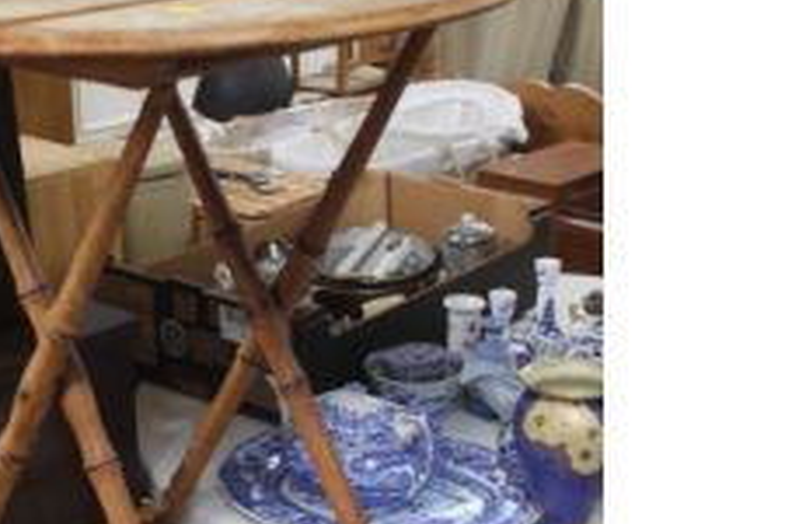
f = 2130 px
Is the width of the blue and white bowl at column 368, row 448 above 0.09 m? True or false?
true
